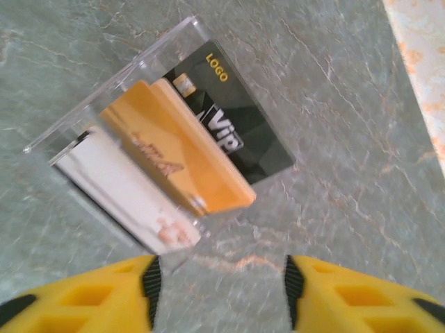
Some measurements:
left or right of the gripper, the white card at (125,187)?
Hmm, left.

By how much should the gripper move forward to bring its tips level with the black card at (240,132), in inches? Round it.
3in.

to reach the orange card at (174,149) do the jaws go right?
no

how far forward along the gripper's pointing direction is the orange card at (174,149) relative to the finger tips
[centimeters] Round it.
That'd be 7cm.

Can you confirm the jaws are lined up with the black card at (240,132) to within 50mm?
yes

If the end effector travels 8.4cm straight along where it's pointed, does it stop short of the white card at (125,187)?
no

